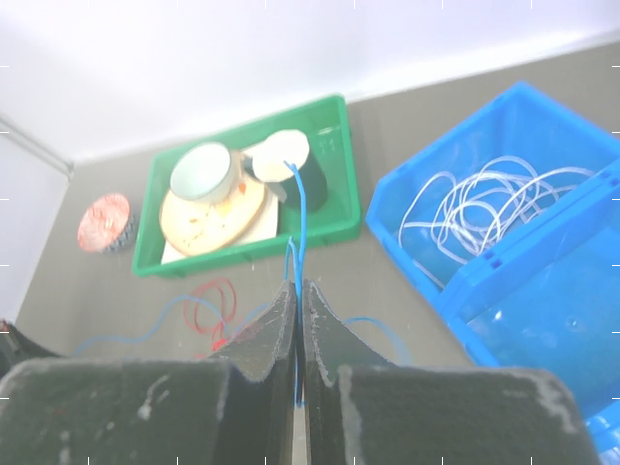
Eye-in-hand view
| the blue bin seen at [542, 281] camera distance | 436 millimeters. |
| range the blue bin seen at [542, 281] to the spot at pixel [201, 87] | 637 millimeters. |
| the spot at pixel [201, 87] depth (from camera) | 707 millimeters. |
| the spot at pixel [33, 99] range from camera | 755 millimeters. |
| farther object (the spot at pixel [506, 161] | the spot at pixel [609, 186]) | The spot at pixel [506, 161]. |
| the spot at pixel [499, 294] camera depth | 425 millimeters. |
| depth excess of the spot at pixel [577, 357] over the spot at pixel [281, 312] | 285 millimeters. |
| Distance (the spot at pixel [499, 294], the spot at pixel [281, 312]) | 390 millimeters. |
